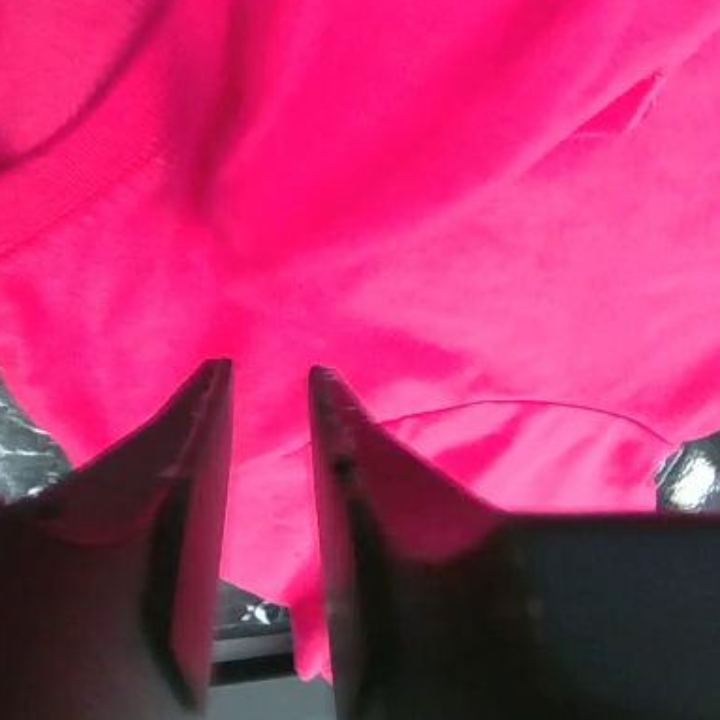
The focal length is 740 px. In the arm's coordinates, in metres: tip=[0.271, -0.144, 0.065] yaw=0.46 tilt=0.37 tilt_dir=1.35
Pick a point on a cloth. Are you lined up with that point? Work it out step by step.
Cloth: at (478, 121)
Going straight down, the gripper lands at: (227, 255)
Gap right in the picture ≈ 0.058 m
Gap up in the picture ≈ 0.037 m
Picture right, in the arm's axes = (cos(yaw), sin(yaw)) = (cos(0.46), sin(0.46)) = (0.896, 0.444)
Picture up, in the arm's axes = (-sin(yaw), cos(yaw)) = (-0.444, 0.896)
Move = gap right × picture right + gap up × picture up = 0.058 × (0.896, 0.444) + 0.037 × (-0.444, 0.896) = (0.036, 0.059) m
New position = tip + move = (0.271, -0.144) + (0.036, 0.059) = (0.307, -0.085) m
Length of the move = √(0.036² + 0.059²) = 0.069 m
Lined up (within 0.02 m)? 0.069 ≥ 0.02, so no
